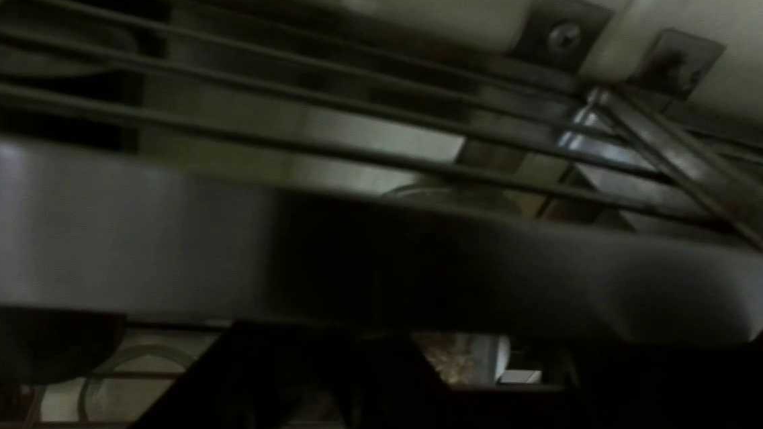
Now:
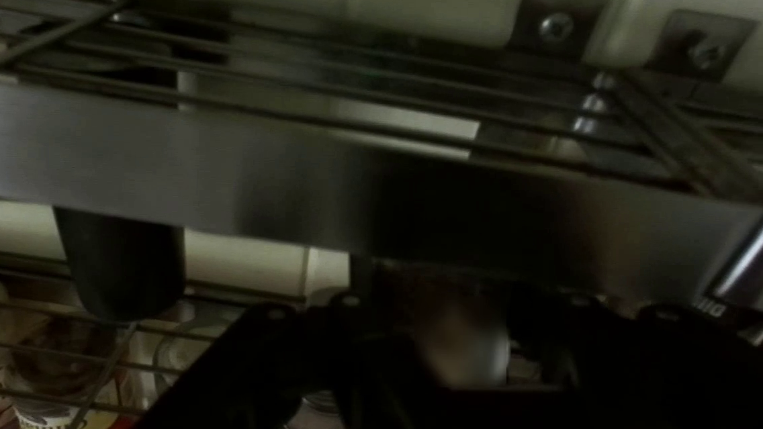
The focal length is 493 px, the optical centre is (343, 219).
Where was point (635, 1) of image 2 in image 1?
[632, 16]
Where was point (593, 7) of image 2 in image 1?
[599, 20]
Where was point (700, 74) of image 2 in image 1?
[676, 93]
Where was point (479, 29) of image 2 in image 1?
[485, 33]
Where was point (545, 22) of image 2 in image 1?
[554, 31]
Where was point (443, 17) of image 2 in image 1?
[450, 17]
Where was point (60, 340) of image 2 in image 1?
out of view
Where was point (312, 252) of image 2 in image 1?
hidden
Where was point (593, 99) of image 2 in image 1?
[585, 113]
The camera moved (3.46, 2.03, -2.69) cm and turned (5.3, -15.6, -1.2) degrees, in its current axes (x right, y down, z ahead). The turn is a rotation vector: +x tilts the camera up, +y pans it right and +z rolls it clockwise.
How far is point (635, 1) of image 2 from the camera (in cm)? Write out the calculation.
Same point in image 1: (632, 16)
Lens distortion: small
Corrected for the turn = (632, 16) rotated by (-5.3, 15.6, 1.2) degrees = (841, 36)
Shift in x = 841 − 635 = 206 px
Pixels from centre = 841 − 343 = 498 px
Depth = (focal length × move right − pixels from centre × move ahead) / shift = (493 × 3.46 − 498 × (-2.69)) / 206 = (1705.78 − (-1339.62)) / 206 = 3045.4 / 206 = 14.8 cm
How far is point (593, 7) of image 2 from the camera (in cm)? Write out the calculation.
Same point in image 1: (599, 20)
Lens distortion: small
Corrected for the turn = (599, 20) rotated by (-5.3, 15.6, 1.2) degrees = (793, 44)
Shift in x = 793 − 593 = 200 px
Pixels from centre = 793 − 343 = 450 px
Depth = (focal length × move right − pixels from centre × move ahead) / shift = (493 × 3.46 − 450 × (-2.69)) / 200 = (1705.78 − (-1210.5)) / 200 = 2916.28 / 200 = 14.6 cm
